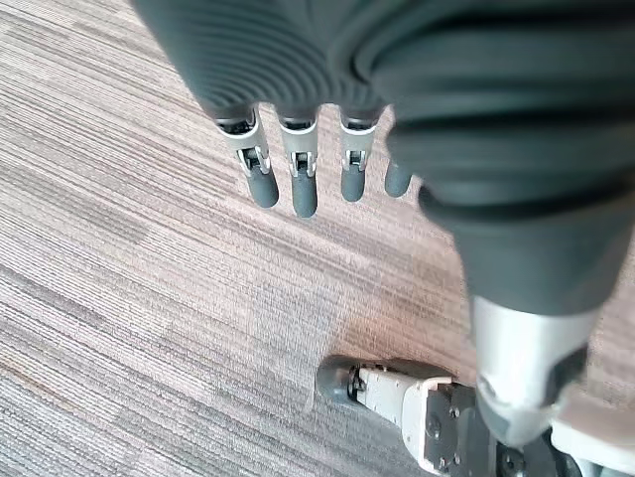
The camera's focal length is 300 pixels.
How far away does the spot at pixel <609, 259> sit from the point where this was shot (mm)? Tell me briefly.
Looks like 52 mm.
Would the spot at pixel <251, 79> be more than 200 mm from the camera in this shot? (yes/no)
No
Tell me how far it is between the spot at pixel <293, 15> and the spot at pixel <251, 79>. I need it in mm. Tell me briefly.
Around 24 mm, point to point.
